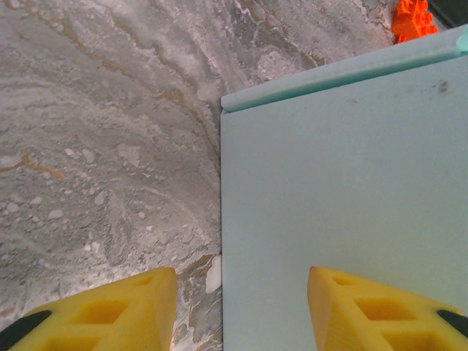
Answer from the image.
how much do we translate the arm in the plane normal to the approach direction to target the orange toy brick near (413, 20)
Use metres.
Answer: Right 0.156 m, then up 0.088 m.
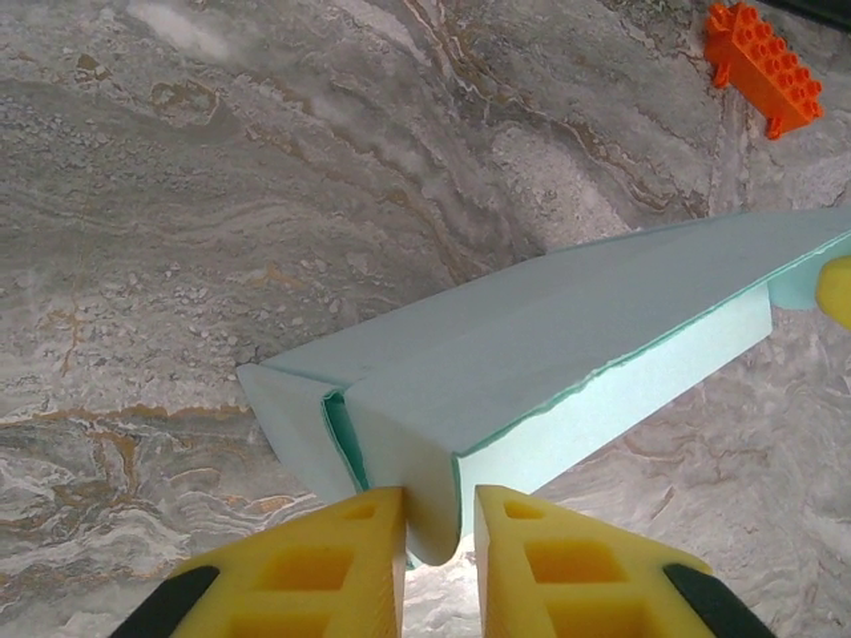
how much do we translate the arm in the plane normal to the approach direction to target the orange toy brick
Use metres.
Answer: Right 0.197 m, then up 0.079 m.
